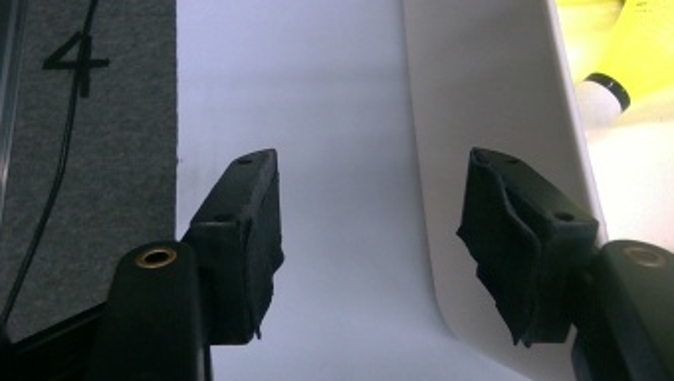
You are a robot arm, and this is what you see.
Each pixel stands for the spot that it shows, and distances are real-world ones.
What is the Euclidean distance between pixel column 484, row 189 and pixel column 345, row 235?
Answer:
137 millimetres
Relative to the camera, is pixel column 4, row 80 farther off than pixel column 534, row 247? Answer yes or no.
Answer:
yes
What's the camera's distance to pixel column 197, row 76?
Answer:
243 millimetres
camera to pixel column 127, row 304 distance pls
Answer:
64 millimetres
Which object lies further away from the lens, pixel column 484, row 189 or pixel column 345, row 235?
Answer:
pixel column 345, row 235
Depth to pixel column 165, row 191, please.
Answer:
865 millimetres
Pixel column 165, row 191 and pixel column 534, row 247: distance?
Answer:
874 millimetres
